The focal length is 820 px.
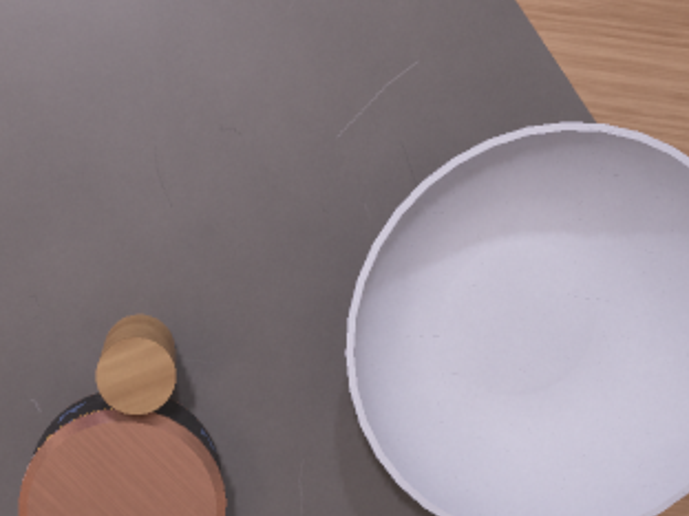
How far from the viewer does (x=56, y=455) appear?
31.5 cm

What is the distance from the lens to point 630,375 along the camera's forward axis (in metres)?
0.389

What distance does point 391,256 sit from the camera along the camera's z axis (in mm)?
345

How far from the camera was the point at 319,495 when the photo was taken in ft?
1.239

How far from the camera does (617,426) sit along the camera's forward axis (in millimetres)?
386
